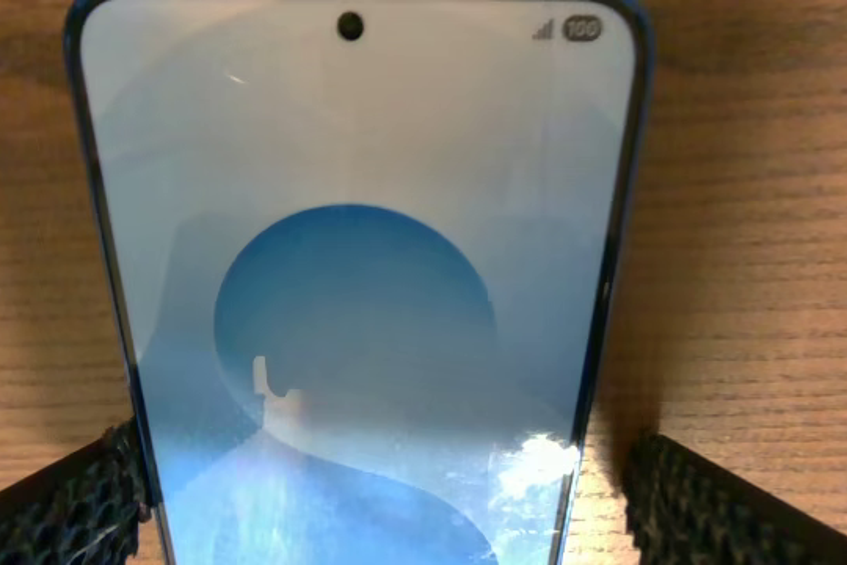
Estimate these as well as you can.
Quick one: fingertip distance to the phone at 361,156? Around 5.8 centimetres to the phone at 361,156.
